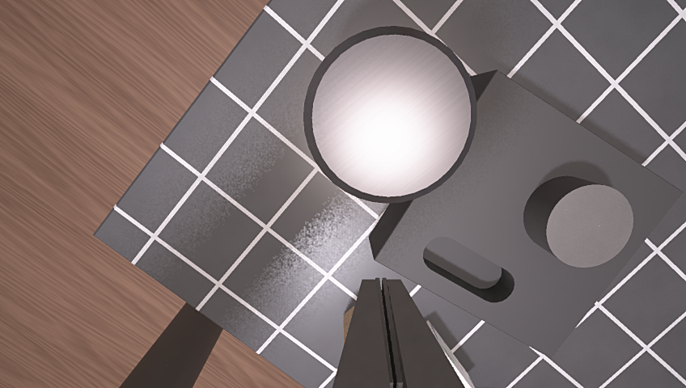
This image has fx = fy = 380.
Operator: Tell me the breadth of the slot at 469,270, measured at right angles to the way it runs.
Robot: 2.4 cm
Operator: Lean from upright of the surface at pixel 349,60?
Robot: 90°
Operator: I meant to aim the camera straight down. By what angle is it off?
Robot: 13°
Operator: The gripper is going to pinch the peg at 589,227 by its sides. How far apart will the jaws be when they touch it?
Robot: 4.8 cm
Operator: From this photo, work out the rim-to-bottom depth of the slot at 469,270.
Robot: 2.0 cm
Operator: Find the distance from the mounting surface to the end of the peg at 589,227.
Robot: 2.7 cm
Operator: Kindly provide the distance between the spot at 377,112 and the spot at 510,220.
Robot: 12.9 cm
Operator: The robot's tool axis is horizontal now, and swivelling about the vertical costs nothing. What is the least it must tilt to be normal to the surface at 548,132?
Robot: 90°
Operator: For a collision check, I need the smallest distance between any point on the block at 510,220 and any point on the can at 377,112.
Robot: 0.8 cm
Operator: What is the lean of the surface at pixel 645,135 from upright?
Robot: 90°
